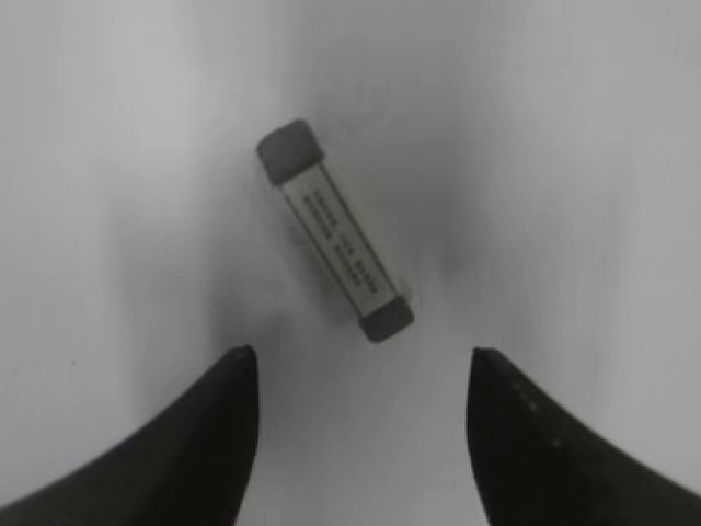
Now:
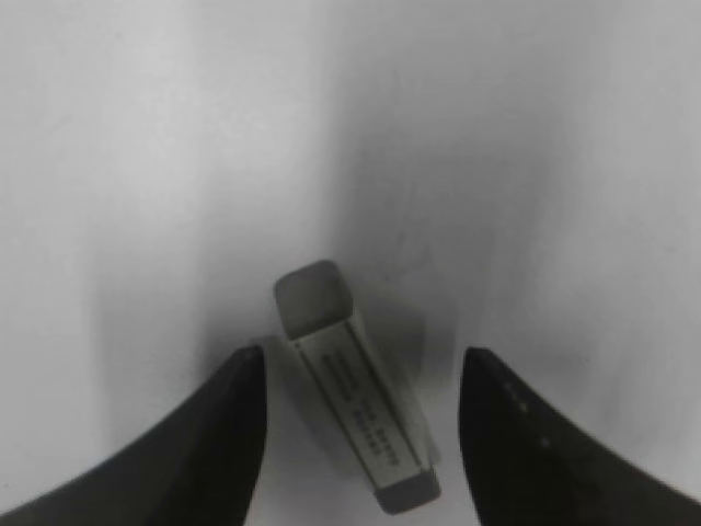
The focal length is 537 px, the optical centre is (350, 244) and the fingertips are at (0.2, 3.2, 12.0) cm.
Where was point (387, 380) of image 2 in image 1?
[360, 217]
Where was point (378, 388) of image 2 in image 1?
[353, 225]
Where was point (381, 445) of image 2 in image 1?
[361, 276]
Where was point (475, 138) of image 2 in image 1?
out of view
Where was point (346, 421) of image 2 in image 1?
[329, 257]
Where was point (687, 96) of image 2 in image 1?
out of view
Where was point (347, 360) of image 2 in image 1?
[325, 200]
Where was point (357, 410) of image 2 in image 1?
[338, 245]
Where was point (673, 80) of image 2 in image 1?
out of view
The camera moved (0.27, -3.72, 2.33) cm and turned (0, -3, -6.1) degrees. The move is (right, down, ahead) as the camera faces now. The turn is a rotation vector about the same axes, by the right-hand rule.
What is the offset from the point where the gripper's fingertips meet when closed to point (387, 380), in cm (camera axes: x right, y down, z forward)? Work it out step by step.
In image 1: (360, 217)
Lens distortion: small
Without the rotation = (360, 217) rotated by (0, 3, 6.1) degrees = (391, 220)
Shift in y = 220 - 380 = -160 px
Pixels from centre = 220 - 244 = -24 px
Depth = (focal length * move down - pixels from centre * move ahead) / shift = (537 * (-3.72) - (-24) * 2.33) / (-160) = (-1997.64 - (-55.92)) / (-160) = -1941.72 / (-160) = 12.1 cm
Right of the camera = (x - centre x) * depth / focal length = (387 - 350) * 12.1 / 537 = 0.8 cm
Down from the camera = (y - centre y) * depth / focal length = (380 - 244) * 12.1 / 537 = 3.1 cm
From the fingertips = (right, down, depth) - fingertips = (0.8, 3.1, 12.1) - (0.2, 3.2, 12.0) = (0.6, -0.1, 0.1) cm
Between the fingers? yes
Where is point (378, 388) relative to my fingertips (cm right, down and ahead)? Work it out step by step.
In image 1: (353, 225)
Lens distortion: small
Without the rotation = (353, 225) rotated by (0, 3, 6.1) degrees = (383, 227)
Shift in y = 227 - 388 = -161 px
Pixels from centre = 227 - 244 = -17 px
Depth = (focal length * move down - pixels from centre * move ahead) / shift = (537 * (-3.72) - (-17) * 2.33) / (-161) = (-1997.64 - (-39.61)) / (-161) = -1958.03 / (-161) = 12.2 cm
Right of the camera = (x - centre x) * depth / focal length = (378 - 350) * 12.2 / 537 = 0.6 cm
Down from the camera = (y - centre y) * depth / focal length = (388 - 244) * 12.2 / 537 = 3.3 cm
From the fingertips = (right, down, depth) - fingertips = (0.6, 3.3, 12.2) - (0.2, 3.2, 12.0) = (0.4, 0.1, 0.2) cm
Between the fingers? yes
